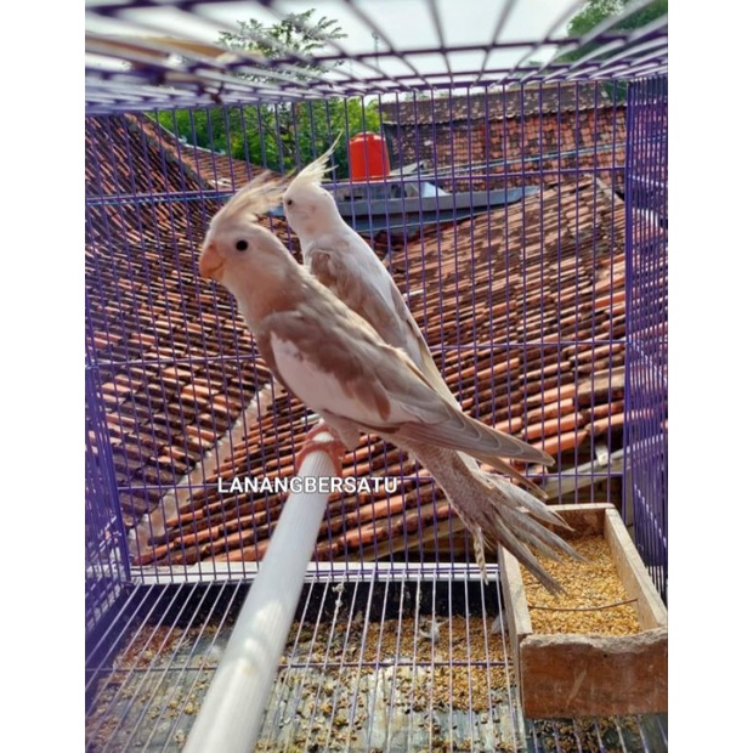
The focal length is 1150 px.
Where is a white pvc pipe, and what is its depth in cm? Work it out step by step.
Pixel: (261, 626)
Edges: (215, 752), (327, 436)
Apparent size = sqrt((327 - 215)**2 + (752 - 436)**2) = 335 px
True size ~ 14.7 cm
Depth = focal length * true size / apparent size = 1150 * 14.7 / 335 = 50.5 cm
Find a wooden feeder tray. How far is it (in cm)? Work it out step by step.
Pixel: (592, 657)
Edges: (589, 715), (594, 504)
Apparent size = sqrt((594 - 589)**2 + (715 - 504)**2) = 211 px
True size ~ 12.2 cm
Depth = focal length * true size / apparent size = 1150 * 12.2 / 211 = 66.5 cm
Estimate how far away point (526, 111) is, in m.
0.76
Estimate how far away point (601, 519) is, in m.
0.80
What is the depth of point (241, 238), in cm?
61.1
